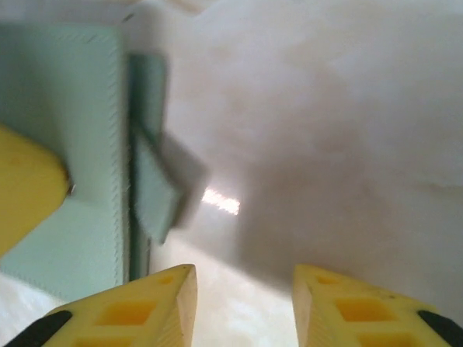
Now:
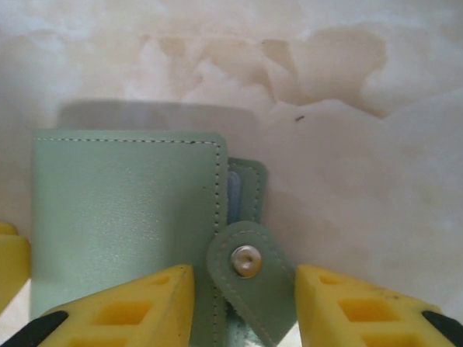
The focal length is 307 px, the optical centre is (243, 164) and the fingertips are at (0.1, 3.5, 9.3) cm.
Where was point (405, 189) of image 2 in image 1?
[216, 93]
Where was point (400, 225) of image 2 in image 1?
[212, 130]
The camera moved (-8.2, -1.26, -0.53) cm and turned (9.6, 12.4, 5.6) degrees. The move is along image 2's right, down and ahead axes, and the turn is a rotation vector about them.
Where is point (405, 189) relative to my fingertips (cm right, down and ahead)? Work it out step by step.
Match in image 1: (216, 93)
Lens distortion: small
With the camera's turn undone = (216, 93) rotated by (-9.6, -12.4, -5.6) degrees = (144, 150)
Disparity in x = 144 − 405 = -261 px
Pixels from centre = 144 − 243 = -99 px
Depth = (focal length × move right − pixels from centre × move ahead) ÷ disparity = (307 × (-8.2) − (-99) × (-0.53)) ÷ (-261) = (-2517.4 − 52.47) ÷ (-261) = -2569.87 ÷ (-261) = 9.8 cm
Right of the camera = (x − centre x) × depth ÷ focal length = (405 − 243) × 9.8 ÷ 307 = 5.2 cm
Down from the camera = (y − centre y) × depth ÷ focal length = (189 − 164) × 9.8 ÷ 307 = 0.8 cm
From the fingertips = (right, down, depth) − fingertips = (5.2, 0.8, 9.8) − (0.1, 3.5, 9.3) = (5.1, -2.7, 0.5) cm
If I closed now, would that point be between the fingertips? no
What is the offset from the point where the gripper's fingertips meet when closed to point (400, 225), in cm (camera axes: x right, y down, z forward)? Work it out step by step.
Match in image 1: (212, 130)
Lens distortion: small
With the camera's turn undone = (212, 130) rotated by (-9.6, -12.4, -5.6) degrees = (142, 188)
Disparity in x = 142 − 400 = -258 px
Pixels from centre = 142 − 243 = -101 px
Depth = (focal length × move right − pixels from centre × move ahead) ÷ disparity = (307 × (-8.2) − (-101) × (-0.53)) ÷ (-258) = (-2517.4 − 53.53) ÷ (-258) = -2570.93 ÷ (-258) = 10.0 cm
Right of the camera = (x − centre x) × depth ÷ focal length = (400 − 243) × 10.0 ÷ 307 = 5.1 cm
Down from the camera = (y − centre y) × depth ÷ focal length = (225 − 164) × 10.0 ÷ 307 = 2.0 cm
From the fingertips = (right, down, depth) − fingertips = (5.1, 2.0, 10.0) − (0.1, 3.5, 9.3) = (5.0, -1.5, 0.7) cm
If I closed now, would that point be between the fingertips? no
